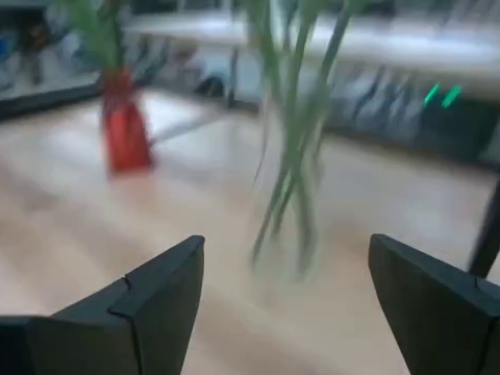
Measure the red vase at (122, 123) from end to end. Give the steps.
Physical size: about 10.8 cm
Opposite edges: (114, 71), (131, 171)
Size in the image = sqrt((131 - 114)^2 + (171 - 71)^2) = 101 px
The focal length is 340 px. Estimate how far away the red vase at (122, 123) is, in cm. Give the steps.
Depth = focal length * physical size / size in the image = 340 * 10.8 / 101 = 36.4 cm
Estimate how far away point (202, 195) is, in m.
0.351
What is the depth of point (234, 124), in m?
0.536
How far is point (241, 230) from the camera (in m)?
0.301
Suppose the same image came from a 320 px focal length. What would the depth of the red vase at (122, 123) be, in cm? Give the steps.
Depth = focal length * physical size / size in the image = 320 * 10.8 / 101 = 34.2 cm
